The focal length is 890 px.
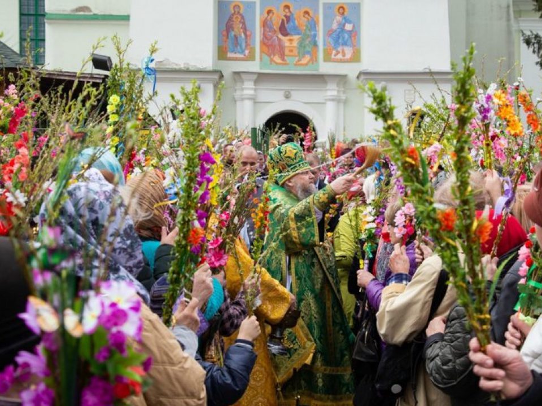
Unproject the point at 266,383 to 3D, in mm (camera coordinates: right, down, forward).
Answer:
(-27, 1023, 5015)

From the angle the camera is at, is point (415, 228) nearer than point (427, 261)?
No

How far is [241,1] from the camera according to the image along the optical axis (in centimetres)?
2463

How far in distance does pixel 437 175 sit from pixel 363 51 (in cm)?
1965

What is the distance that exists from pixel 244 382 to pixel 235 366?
0.07 m

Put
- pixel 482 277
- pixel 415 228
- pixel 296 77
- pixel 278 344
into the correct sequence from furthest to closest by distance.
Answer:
pixel 296 77 > pixel 278 344 > pixel 415 228 > pixel 482 277

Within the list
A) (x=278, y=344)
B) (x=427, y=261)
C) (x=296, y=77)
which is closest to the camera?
(x=427, y=261)

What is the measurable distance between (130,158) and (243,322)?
190 cm

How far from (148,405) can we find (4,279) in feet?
2.45

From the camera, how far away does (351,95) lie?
973 inches

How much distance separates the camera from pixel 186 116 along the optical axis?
2959 millimetres

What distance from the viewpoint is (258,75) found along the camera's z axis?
24429mm

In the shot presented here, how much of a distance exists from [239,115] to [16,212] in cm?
2159

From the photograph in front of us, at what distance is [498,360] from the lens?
203cm

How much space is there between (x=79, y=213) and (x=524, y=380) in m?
1.37

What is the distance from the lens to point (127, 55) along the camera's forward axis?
2415cm

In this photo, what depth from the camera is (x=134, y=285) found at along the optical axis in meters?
2.63

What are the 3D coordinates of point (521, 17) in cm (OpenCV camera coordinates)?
(781, -578, 2741)

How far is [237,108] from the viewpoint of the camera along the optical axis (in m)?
24.6

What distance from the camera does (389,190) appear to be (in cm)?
563

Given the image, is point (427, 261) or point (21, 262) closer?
point (21, 262)

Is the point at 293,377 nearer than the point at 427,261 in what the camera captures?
No

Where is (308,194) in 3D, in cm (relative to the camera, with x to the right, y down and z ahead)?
(27, -6, 646)
